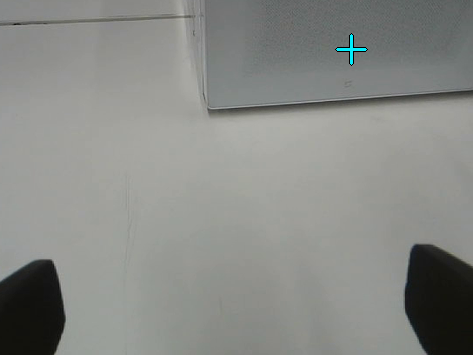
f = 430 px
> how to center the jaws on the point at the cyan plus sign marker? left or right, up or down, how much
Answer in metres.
Right 0.138 m / up 0.035 m
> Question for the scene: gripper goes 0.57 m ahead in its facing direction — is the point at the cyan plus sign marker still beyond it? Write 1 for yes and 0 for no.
0
